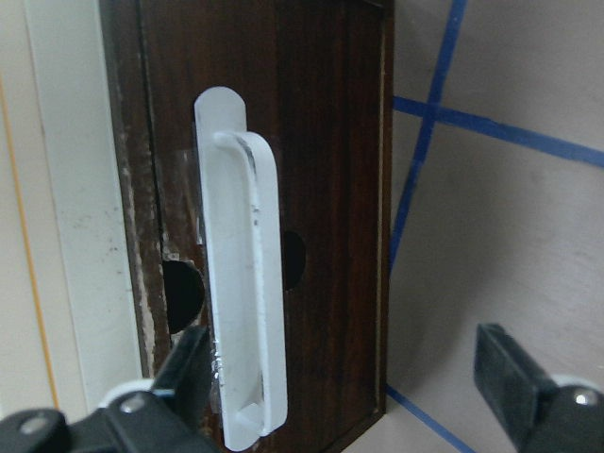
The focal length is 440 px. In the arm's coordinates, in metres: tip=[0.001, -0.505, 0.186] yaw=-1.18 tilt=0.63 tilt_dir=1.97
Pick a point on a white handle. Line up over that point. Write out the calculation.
White handle: at (238, 170)
Going straight down, the gripper lands at: (488, 235)
Gap right in the image ≈ -0.074 m
Gap up in the image ≈ 0.053 m
Image right, in the arm's axes = (cos(yaw), sin(yaw)) = (cos(-1.18), sin(-1.18)) = (0.381, -0.925)
Image up, in the arm's axes = (-sin(yaw), cos(yaw)) = (0.925, 0.381)
Move = gap right × image right + gap up × image up = -0.074 × (0.381, -0.925) + 0.053 × (0.925, 0.381) = (0.021, 0.089) m
Goal = tip + move = (0.001, -0.505) + (0.021, 0.089) = (0.022, -0.416) m
Length of the move = √(0.021² + 0.089²) = 0.091 m
Lined up before moving (within 0.02 m)? 0.091 ≥ 0.02, so no
